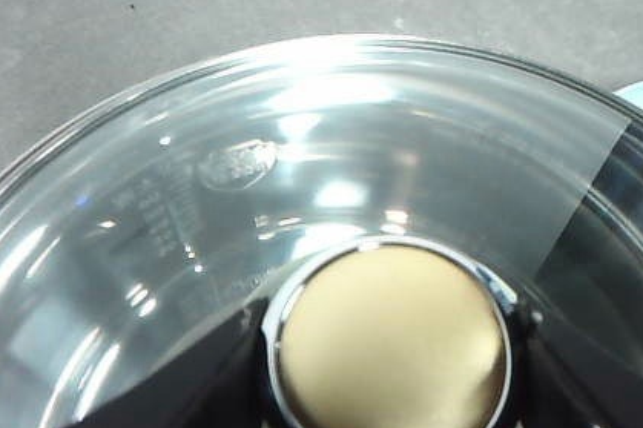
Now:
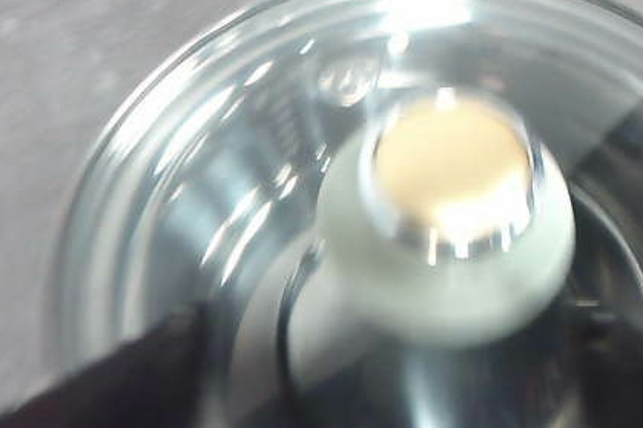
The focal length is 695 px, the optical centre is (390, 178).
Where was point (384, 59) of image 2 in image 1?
[288, 139]
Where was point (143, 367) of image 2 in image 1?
on the gripper
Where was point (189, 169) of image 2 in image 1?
[33, 292]
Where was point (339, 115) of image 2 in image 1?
[231, 212]
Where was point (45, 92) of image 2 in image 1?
out of view
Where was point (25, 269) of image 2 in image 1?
out of view
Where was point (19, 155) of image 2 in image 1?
out of view
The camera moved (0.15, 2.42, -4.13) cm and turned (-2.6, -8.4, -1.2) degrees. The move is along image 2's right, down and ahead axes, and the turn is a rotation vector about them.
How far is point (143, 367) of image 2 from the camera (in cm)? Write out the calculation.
Match in image 1: it moves with the camera, so can't triangulate
Estimated depth ≈ 10.1 cm
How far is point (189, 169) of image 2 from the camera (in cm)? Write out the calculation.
Match in image 1: (33, 292)
Lens distortion: small
With the camera's turn undone = (33, 292) rotated by (2.6, 8.4, 1.2) degrees = (153, 248)
Disparity in y = 248 - 169 = 79 px
Pixels from centre = 248 - 178 = 70 px
Depth = (focal length * move down - pixels from centre * move ahead) / disparity = (695 * 2.42 - 70 * (-4.13)) / 79 = (1681.9 - (-289.1)) / 79 = 1971 / 79 = 24.9 cm
